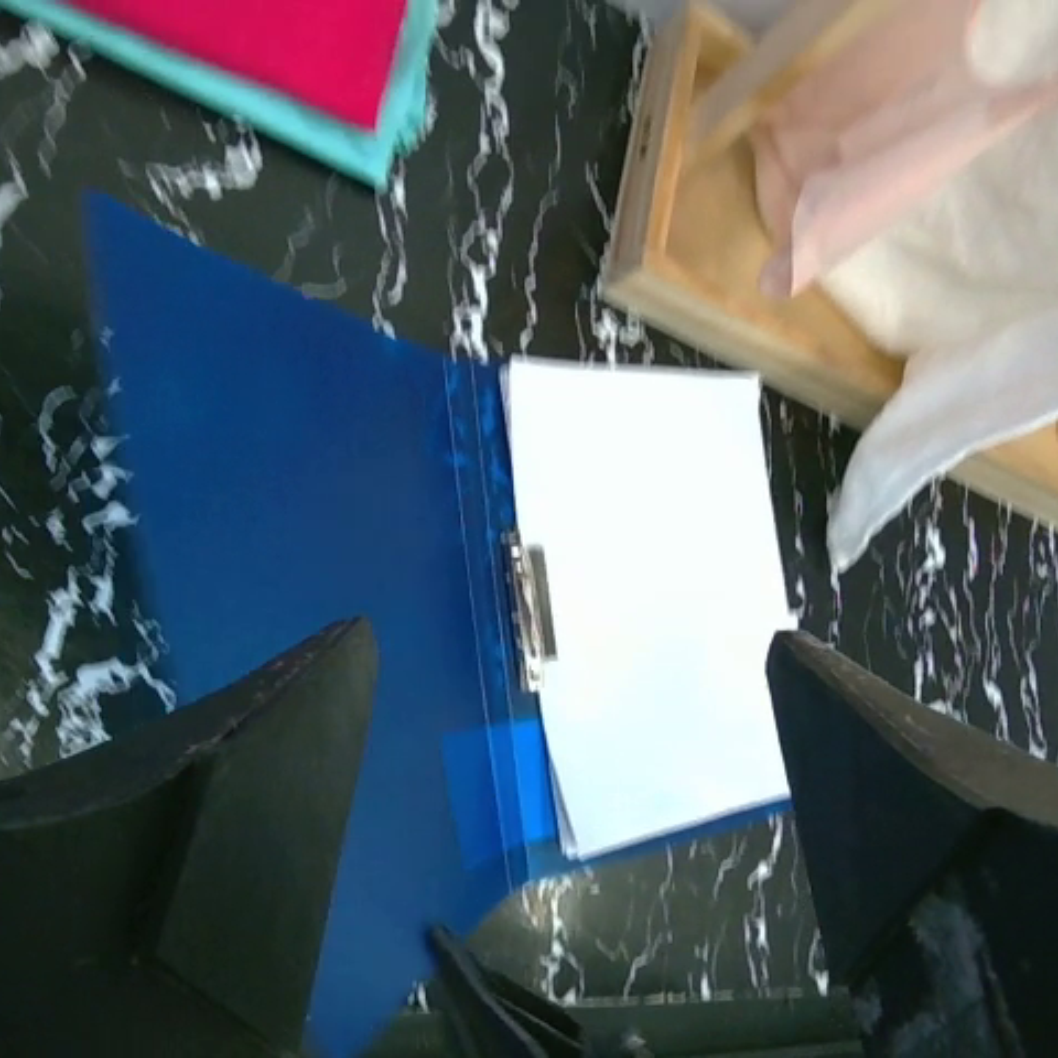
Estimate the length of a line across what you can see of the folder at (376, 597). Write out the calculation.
Real size ≈ 21.6 cm
Edge pixels: (163, 636), (549, 566)
Size in the image = √((549 − 163)² + (636 − 566)²) = 392 px
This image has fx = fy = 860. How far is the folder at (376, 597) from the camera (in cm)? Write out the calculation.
Distance = focal length × real size / size in the image = 860 × 21.6 / 392 = 47.4 cm
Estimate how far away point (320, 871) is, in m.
0.12
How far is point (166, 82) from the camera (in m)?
0.46
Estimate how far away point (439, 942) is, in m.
0.37
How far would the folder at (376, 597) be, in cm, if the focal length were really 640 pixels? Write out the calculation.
Distance = focal length × real size / size in the image = 640 × 21.6 / 392 = 35.3 cm
